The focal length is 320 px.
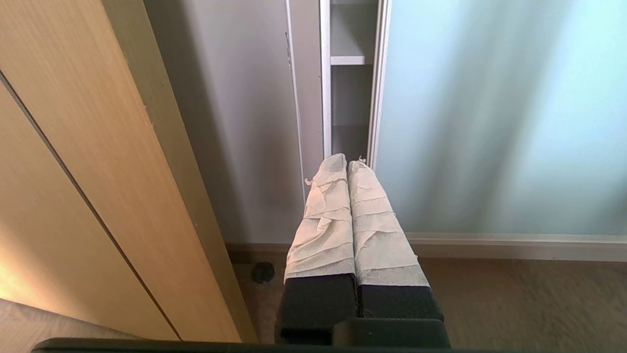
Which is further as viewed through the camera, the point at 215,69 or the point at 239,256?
the point at 239,256

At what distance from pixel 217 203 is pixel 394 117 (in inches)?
18.30

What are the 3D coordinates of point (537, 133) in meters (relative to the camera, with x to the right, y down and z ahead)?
(0.456, -0.087, 0.649)

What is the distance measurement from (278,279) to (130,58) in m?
0.72

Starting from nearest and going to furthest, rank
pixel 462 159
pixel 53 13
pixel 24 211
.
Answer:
pixel 53 13, pixel 24 211, pixel 462 159

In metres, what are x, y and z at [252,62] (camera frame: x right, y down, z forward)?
(-0.105, -0.198, 0.560)

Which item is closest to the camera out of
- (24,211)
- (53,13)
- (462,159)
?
(53,13)

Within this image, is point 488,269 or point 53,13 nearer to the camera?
point 53,13

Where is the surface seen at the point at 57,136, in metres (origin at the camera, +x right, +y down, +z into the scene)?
(-0.281, -0.044, 0.351)

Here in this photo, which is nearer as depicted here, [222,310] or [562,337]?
[222,310]

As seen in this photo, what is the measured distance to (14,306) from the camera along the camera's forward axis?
819 mm

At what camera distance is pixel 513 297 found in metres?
0.81

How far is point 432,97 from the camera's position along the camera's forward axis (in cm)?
61.4

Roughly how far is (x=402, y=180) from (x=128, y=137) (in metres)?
0.59

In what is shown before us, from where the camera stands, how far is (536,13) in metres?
0.51

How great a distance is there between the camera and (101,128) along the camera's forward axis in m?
0.32

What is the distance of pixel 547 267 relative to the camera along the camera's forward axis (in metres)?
0.88

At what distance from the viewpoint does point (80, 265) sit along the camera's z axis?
0.57 m

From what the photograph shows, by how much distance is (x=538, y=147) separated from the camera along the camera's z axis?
26.47 inches

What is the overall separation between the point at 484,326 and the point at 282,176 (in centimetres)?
60.1

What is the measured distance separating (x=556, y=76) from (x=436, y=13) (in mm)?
256

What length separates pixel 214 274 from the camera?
46.3 centimetres

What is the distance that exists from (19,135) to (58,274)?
38.9 cm
